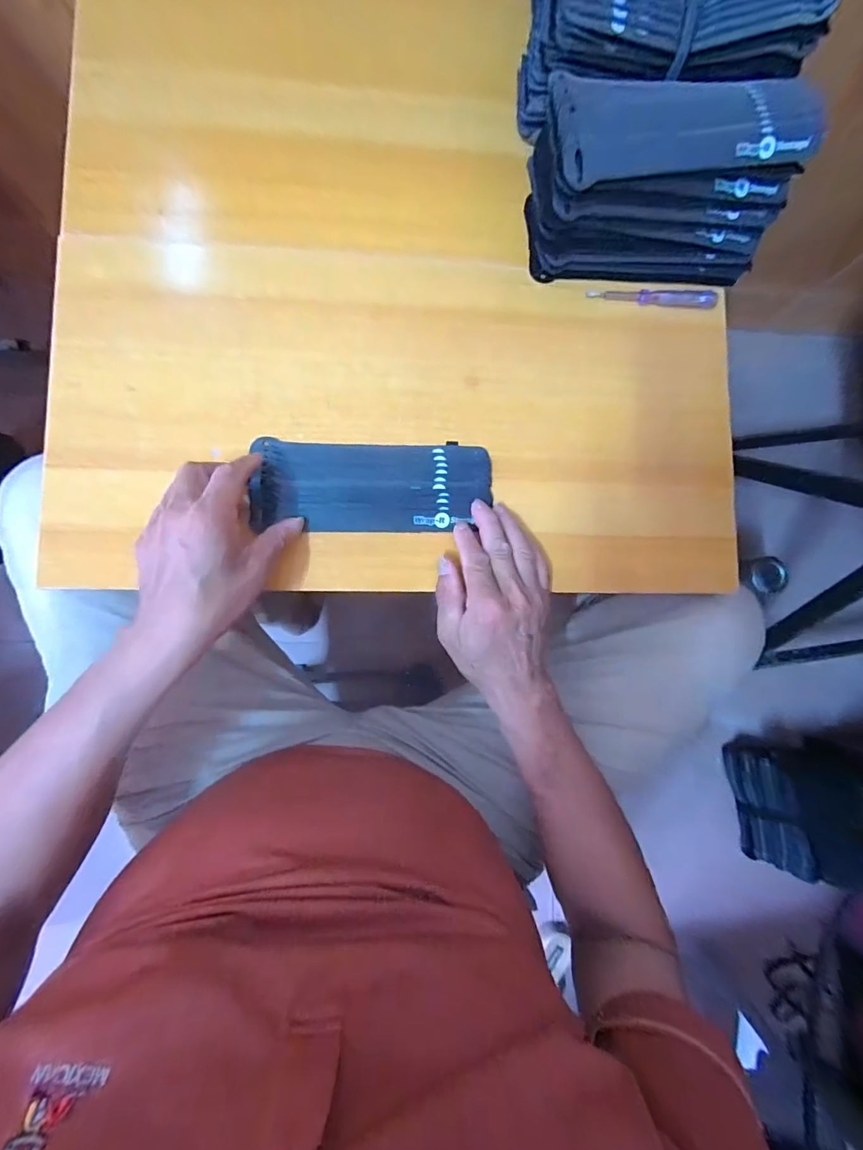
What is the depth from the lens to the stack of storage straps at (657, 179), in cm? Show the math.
Edges: (532, 147), (819, 147)
Actual size across the view ≈ 23.6 cm
Size in pixels = 819 - 532 = 287 px
Focal length ≈ 450 px
Depth = focal length * actual size / size in pixels = 450 * 23.6 / 287 = 37.0 cm
